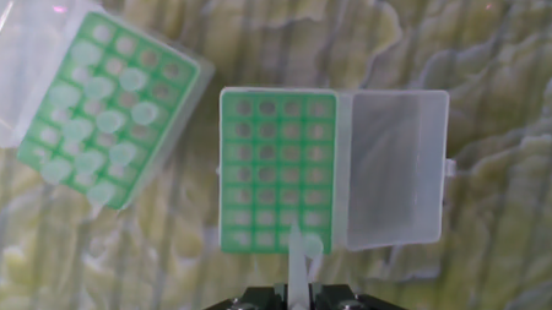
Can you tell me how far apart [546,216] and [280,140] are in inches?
12.40

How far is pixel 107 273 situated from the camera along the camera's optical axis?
0.569m

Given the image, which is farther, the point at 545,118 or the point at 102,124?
the point at 545,118

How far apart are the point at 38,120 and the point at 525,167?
1.444 ft

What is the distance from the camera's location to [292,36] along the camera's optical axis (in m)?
0.525

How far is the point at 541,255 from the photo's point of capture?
21.95 inches

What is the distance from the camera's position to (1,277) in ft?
1.878

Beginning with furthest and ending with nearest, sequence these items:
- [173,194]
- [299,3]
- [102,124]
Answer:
[173,194], [299,3], [102,124]

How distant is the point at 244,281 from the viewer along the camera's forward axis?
0.568 metres

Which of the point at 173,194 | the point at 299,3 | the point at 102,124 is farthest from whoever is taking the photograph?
the point at 173,194

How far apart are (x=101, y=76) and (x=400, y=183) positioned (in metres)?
0.283

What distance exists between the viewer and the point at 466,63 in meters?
0.525

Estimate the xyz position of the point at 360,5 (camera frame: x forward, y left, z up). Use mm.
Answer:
(518, -80, 142)

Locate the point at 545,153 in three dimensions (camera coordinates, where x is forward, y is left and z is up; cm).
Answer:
(53.9, -26.8, 0.1)

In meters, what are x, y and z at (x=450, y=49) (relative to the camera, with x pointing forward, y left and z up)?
(0.523, -0.168, 0.102)

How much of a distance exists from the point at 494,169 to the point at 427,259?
11.3 centimetres

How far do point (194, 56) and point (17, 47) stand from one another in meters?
0.163

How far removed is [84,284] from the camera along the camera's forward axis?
1.876 ft

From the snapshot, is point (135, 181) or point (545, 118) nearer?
point (135, 181)

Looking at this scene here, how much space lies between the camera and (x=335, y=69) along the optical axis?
0.529 metres

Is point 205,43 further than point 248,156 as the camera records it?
Yes

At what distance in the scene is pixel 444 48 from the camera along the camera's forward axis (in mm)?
523

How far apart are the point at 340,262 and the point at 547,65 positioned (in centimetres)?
28.1
